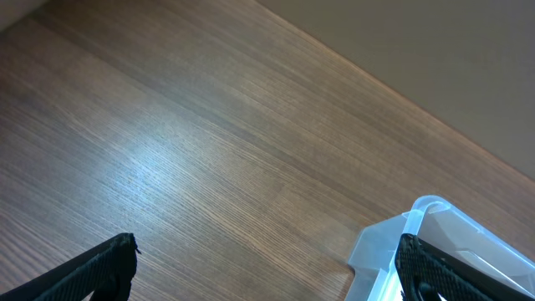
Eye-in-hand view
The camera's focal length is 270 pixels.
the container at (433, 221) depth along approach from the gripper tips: 0.171 m
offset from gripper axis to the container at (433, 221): 0.188 m right and 0.135 m down
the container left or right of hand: right
